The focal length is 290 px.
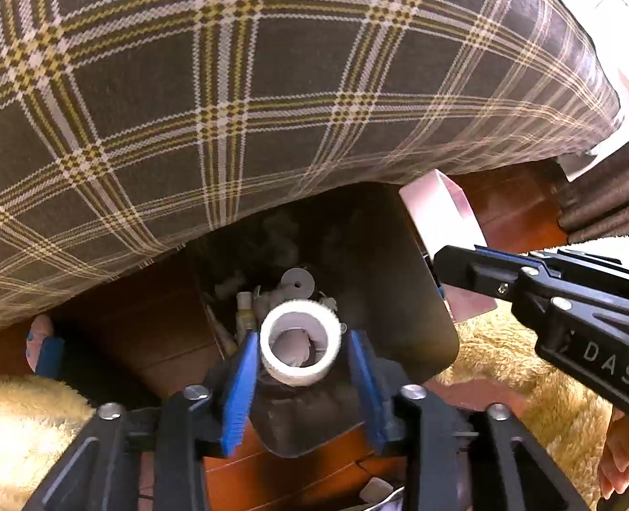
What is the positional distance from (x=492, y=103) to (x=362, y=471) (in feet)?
1.632

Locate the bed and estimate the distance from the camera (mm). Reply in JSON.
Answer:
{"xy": [220, 99], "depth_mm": 61}

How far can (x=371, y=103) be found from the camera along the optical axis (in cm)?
8.2

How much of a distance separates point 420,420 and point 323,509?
450 mm

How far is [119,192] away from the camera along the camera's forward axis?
7.4cm

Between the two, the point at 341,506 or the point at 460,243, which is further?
the point at 341,506

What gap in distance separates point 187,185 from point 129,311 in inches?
13.84

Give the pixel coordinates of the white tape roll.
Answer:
(299,350)

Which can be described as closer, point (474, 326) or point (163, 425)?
point (163, 425)

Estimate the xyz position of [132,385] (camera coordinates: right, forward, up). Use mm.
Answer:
(-247, 314, -175)

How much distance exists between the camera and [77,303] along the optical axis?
0.312m

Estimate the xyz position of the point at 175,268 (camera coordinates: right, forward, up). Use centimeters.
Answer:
(-20.0, 38.9, -1.8)

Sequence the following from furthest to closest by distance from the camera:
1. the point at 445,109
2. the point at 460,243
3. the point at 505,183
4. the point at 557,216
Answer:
the point at 557,216
the point at 505,183
the point at 460,243
the point at 445,109

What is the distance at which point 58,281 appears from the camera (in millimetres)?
108

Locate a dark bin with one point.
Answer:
[401, 299]

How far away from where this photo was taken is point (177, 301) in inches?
14.90

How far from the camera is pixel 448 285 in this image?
133 mm

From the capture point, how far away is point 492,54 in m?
0.074

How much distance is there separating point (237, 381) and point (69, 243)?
8.2cm

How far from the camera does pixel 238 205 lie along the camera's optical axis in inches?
4.63
